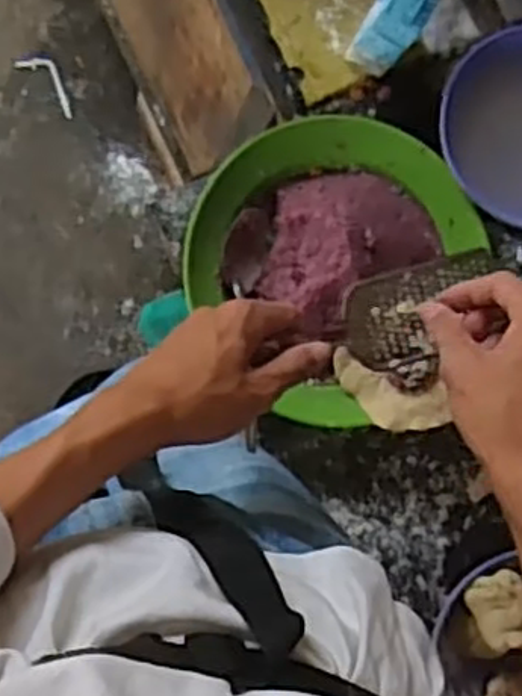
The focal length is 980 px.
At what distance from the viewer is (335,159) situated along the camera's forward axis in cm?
70.6

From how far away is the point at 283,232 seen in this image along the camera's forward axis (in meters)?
0.708

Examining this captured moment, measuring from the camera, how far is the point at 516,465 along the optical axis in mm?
511

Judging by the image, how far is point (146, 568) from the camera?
45.1 centimetres

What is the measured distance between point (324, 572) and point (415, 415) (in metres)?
0.202

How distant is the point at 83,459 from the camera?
460 mm

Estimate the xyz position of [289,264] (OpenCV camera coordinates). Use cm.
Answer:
(1.9, -5.9, 69.8)

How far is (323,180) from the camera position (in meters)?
0.706

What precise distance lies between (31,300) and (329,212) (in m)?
0.814

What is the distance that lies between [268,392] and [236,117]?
0.459 metres

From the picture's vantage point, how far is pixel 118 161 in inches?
57.62

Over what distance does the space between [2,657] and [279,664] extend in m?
0.113

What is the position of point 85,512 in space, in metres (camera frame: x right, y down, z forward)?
(-0.101, 0.094, 0.555)

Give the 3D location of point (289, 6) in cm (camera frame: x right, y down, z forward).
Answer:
(2.1, -25.9, 75.0)

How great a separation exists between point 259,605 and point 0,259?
1074mm

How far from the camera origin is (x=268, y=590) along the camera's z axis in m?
0.457

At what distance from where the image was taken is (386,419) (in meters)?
0.685

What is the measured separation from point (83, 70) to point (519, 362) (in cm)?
108.8
